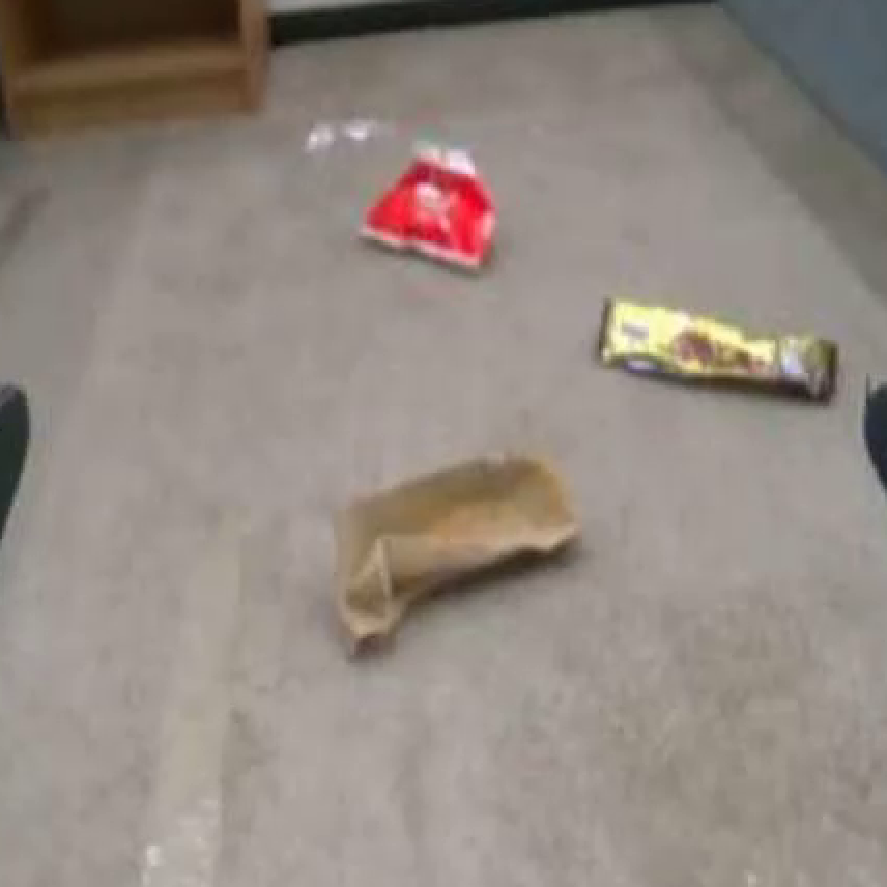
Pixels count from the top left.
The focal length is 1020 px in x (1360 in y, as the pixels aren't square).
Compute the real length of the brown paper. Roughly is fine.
The longest visible dimension of the brown paper is 18 cm.
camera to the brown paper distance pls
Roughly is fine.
Seen from the camera, the brown paper lies at a depth of 72 cm.
